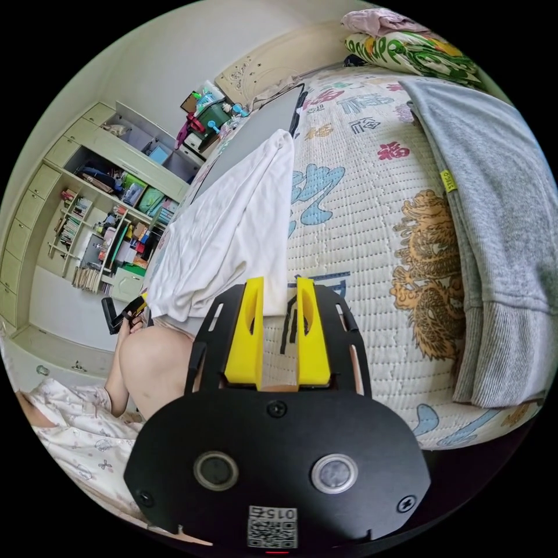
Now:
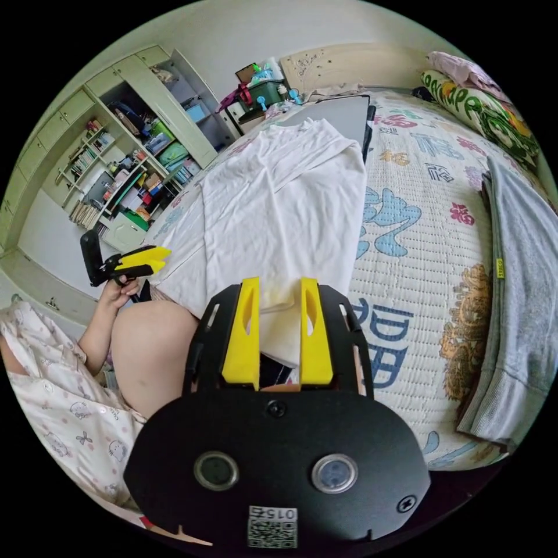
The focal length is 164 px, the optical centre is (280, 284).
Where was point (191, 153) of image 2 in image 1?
[166, 193]
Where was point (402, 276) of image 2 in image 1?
[330, 239]
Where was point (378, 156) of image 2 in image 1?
[304, 137]
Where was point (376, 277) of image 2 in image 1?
[306, 250]
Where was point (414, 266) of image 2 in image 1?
[341, 224]
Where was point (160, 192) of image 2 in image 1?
[150, 238]
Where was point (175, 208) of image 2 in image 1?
[161, 249]
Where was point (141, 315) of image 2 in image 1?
[138, 341]
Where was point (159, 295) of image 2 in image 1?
[159, 327]
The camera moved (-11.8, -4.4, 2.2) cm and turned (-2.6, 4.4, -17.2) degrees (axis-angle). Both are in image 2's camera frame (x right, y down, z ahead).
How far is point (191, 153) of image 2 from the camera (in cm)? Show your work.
Same point in image 1: (166, 193)
Lens distortion: too large to triangulate
Depth by eye ~ 231.0 cm
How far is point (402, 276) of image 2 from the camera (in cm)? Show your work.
Same point in image 1: (330, 239)
Lens distortion: too large to triangulate
Depth by eye ~ 21.9 cm
